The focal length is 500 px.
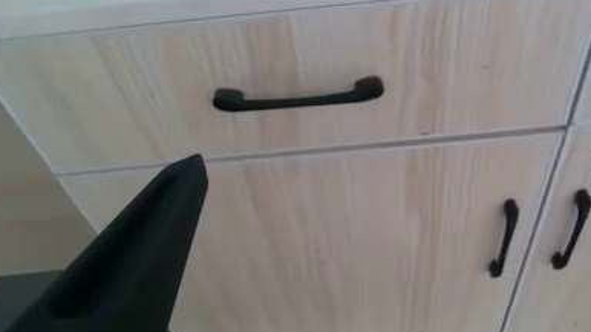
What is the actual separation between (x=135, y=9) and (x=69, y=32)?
0.169ft

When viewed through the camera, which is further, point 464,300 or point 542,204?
point 464,300

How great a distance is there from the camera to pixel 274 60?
39.7 centimetres

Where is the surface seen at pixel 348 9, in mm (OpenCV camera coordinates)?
(39, -113, 365)

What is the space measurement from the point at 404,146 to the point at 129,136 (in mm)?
245

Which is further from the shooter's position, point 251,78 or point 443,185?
point 443,185

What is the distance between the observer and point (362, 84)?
15.98 inches

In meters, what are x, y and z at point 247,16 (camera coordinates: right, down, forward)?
(-0.032, -0.106, 0.369)

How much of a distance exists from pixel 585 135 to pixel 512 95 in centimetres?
9.2

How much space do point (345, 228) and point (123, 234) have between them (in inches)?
18.29

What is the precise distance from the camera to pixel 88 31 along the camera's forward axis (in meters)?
0.377

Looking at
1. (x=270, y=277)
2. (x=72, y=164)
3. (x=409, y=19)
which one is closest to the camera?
(x=409, y=19)

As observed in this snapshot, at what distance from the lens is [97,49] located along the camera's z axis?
38.9cm

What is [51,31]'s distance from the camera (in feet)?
1.237

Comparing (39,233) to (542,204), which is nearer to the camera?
(542,204)

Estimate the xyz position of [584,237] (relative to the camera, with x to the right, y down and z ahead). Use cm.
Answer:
(33.6, 8.3, 54.0)

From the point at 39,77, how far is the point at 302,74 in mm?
195

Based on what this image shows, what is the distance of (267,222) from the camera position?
0.543m

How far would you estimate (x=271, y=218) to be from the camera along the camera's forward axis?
1.763 feet

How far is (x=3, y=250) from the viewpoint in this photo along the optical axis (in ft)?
4.378

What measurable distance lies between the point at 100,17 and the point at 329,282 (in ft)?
1.286

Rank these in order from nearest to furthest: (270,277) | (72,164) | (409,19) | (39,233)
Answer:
(409,19) < (72,164) < (270,277) < (39,233)

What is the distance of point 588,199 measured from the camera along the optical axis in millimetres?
486
